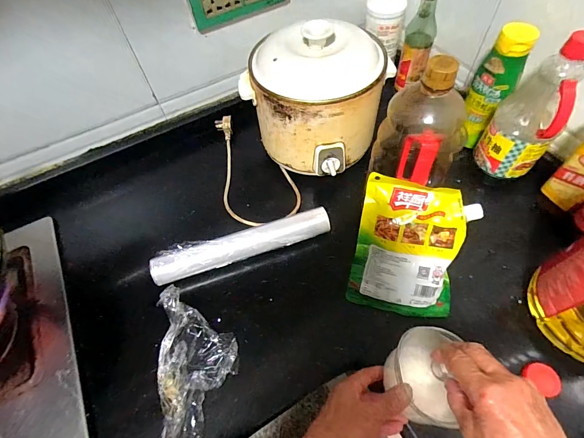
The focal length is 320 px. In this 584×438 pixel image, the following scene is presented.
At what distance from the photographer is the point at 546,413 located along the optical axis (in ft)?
0.90

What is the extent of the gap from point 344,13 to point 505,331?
697mm

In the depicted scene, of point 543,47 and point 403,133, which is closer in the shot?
point 403,133

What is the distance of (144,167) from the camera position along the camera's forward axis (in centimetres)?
71.4

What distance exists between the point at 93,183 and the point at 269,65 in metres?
0.46

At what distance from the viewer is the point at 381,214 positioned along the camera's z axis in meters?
0.45

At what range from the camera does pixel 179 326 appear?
1.612ft

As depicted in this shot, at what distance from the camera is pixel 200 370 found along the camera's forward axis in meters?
0.46

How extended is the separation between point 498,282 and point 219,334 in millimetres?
444

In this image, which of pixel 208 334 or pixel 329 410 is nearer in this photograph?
pixel 329 410

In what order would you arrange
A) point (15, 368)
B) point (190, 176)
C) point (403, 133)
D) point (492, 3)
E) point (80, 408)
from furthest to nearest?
point (190, 176) → point (492, 3) → point (15, 368) → point (80, 408) → point (403, 133)

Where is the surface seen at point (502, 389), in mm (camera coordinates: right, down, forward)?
(177, 144, 270)

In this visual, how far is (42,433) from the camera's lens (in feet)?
1.42

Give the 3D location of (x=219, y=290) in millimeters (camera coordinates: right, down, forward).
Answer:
(-123, 121, 545)

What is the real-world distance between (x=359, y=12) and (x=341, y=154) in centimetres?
37.4

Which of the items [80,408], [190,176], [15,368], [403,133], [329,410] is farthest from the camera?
[190,176]

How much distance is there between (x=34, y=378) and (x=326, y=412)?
0.43 meters

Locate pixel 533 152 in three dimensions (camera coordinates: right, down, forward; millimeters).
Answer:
(394, -109, 523)

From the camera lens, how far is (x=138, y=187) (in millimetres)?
712

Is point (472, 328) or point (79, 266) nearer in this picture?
point (472, 328)

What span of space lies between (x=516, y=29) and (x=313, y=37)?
30.6cm

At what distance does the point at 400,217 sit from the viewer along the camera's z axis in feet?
1.46

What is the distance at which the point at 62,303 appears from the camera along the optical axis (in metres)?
0.53
